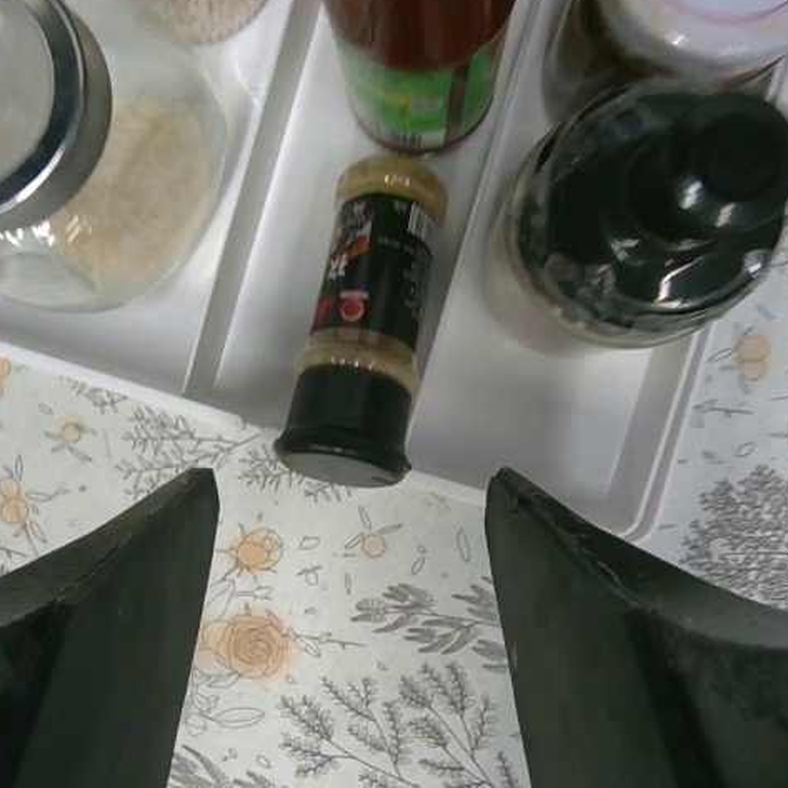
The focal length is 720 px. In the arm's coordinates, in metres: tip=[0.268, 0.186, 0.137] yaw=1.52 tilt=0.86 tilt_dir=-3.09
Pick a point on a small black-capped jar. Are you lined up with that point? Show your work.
Small black-capped jar: at (357, 364)
Spot straight below the gripper: (374, 456)
Gap right in the image ≈ -0.005 m
Gap up in the image ≈ 0.027 m
Image right, in the arm's axes = (cos(yaw), sin(yaw)) = (cos(1.52), sin(1.52)) = (0.051, 0.999)
Image up, in the arm's axes = (-sin(yaw), cos(yaw)) = (-0.999, 0.051)
Move = gap right * image right + gap up * image up = -0.005 * (0.051, 0.999) + 0.027 * (-0.999, 0.051) = (-0.027, -0.004) m
New position = tip + move = (0.268, 0.186) + (-0.027, -0.004) = (0.241, 0.182) m
Length of the move = sqrt((-0.027)^2 + (-0.004)^2) = 0.027 m
Lined up (within 0.02 m)? 0.027 >= 0.02, so no
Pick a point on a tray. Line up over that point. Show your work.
Tray: at (558, 417)
Spot straight below the gripper: (374, 456)
Gap right in the image ≈ 0.063 m
Gap up in the image ≈ 0.007 m
Image right, in the arm's axes = (cos(yaw), sin(yaw)) = (cos(1.52), sin(1.52)) = (0.051, 0.999)
Image up, in the arm's axes = (-sin(yaw), cos(yaw)) = (-0.999, 0.051)
Move = gap right * image right + gap up * image up = 0.063 * (0.051, 0.999) + 0.007 * (-0.999, 0.051) = (-0.004, 0.063) m
New position = tip + move = (0.268, 0.186) + (-0.004, 0.063) = (0.264, 0.249) m
Length of the move = sqrt((-0.004)^2 + 0.063^2) = 0.063 m
Lined up already (within 0.02 m)? 0.063 >= 0.02, so no
